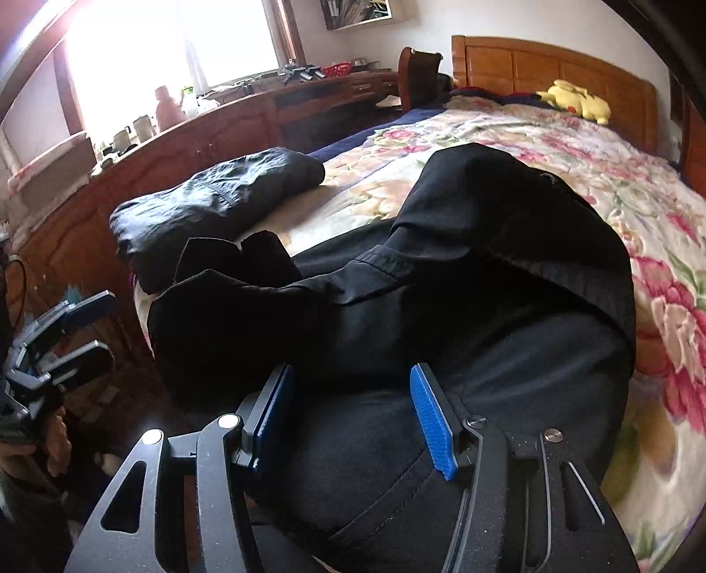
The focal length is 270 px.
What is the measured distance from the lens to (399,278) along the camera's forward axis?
0.15 m

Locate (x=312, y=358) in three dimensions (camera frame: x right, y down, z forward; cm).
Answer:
(-1.9, 3.1, 14.2)

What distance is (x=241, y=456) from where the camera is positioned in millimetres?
61

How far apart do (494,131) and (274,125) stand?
955 mm

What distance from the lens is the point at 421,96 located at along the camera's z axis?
3.706ft

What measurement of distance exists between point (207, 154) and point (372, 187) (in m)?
0.86

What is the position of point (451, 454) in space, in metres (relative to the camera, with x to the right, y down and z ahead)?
(0.028, 0.042, 0.062)

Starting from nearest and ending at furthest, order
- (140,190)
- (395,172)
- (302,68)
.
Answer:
1. (395,172)
2. (140,190)
3. (302,68)

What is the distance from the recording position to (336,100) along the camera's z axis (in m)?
1.27

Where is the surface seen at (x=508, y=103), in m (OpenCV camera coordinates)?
(0.922, -1.134, 1.064)

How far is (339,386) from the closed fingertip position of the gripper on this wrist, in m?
0.02

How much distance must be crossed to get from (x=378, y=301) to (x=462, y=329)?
0.05 metres

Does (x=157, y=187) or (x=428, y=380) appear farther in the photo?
(x=157, y=187)

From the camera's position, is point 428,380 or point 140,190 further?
point 140,190

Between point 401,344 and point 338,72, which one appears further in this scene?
point 338,72

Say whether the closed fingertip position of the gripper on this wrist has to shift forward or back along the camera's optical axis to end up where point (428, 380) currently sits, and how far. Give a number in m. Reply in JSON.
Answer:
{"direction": "back", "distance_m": 0.033}

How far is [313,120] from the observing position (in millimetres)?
1222

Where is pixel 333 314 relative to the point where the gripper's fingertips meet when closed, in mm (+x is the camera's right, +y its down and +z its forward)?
(-9, -28, 19)

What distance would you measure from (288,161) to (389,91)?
1710mm

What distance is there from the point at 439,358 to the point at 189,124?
1.15m

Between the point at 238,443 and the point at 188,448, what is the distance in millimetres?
16

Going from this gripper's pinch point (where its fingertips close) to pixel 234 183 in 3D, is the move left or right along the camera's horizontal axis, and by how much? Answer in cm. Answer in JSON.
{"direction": "left", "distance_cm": 19.2}

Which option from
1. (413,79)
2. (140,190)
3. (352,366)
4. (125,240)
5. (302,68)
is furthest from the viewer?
(302,68)

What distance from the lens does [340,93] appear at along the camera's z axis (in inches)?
49.52

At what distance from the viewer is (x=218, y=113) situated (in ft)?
2.70

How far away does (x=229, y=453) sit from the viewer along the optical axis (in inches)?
2.38

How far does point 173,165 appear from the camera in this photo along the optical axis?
2.574ft
